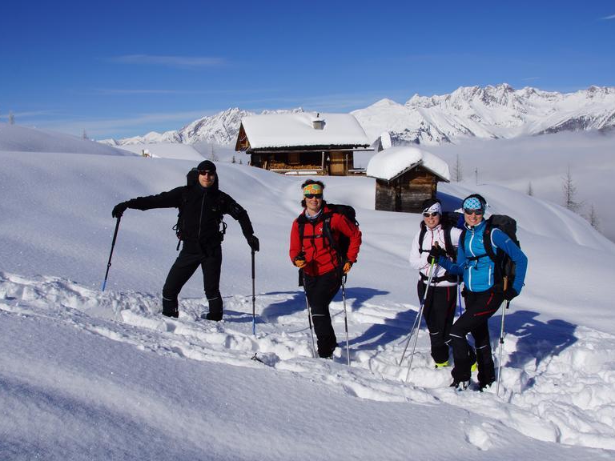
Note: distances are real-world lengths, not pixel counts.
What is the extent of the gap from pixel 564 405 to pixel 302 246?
9.64 feet

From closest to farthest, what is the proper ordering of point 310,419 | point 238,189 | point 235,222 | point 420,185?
point 310,419, point 235,222, point 238,189, point 420,185

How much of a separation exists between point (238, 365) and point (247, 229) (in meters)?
2.07

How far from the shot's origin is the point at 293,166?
129 ft

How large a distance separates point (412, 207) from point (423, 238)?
21.9 m

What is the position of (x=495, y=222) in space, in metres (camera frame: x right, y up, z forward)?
(2.07, 0.09, 5.41)

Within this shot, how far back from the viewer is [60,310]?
498 cm

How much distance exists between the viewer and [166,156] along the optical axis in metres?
59.8

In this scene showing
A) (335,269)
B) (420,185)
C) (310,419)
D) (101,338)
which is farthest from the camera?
(420,185)

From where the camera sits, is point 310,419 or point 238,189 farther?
point 238,189

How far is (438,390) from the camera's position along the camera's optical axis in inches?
180

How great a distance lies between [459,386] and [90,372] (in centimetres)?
341

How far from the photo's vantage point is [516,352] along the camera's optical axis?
6.50m

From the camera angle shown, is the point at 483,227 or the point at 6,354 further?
the point at 483,227

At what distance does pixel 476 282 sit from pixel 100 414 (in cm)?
365

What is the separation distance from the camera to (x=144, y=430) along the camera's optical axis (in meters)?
2.90

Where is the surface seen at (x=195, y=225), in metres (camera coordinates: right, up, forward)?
(-1.33, 0.06, 5.80)

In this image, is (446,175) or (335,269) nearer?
(335,269)

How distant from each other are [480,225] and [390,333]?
241 cm

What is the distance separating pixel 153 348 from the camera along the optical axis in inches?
169

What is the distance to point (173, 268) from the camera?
5928 mm

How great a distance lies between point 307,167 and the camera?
128 ft

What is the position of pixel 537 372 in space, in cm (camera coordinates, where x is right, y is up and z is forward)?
(274, -169, 584)
